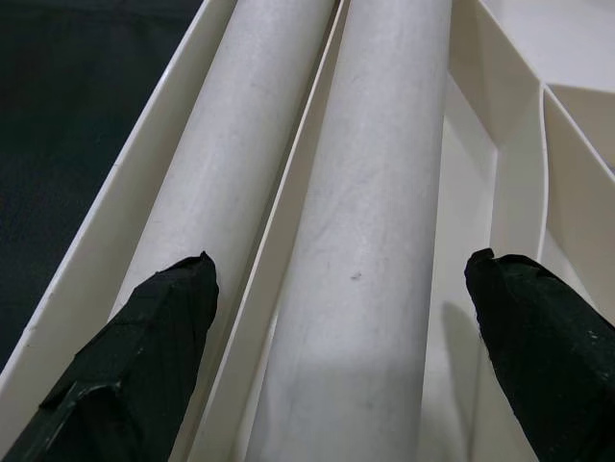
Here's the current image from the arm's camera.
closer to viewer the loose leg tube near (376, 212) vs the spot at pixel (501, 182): loose leg tube near (376, 212)
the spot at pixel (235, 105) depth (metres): 0.126
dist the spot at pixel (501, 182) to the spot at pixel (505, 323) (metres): 0.096
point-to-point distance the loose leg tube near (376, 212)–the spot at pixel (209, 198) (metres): 0.049
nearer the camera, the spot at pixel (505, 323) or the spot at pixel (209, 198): spot at pixel (505, 323)
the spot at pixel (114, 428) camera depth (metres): 0.060
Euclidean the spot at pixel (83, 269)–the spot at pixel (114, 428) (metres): 0.057
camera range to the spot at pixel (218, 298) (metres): 0.104
